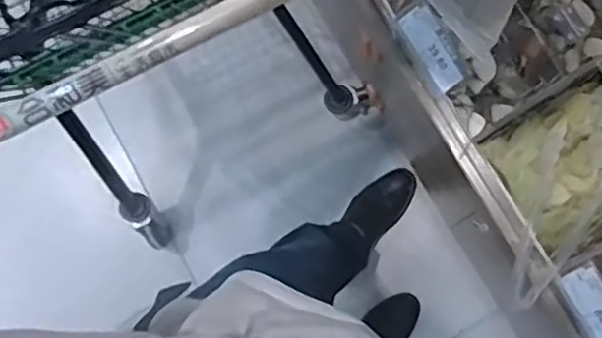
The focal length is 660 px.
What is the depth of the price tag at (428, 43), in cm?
75.7
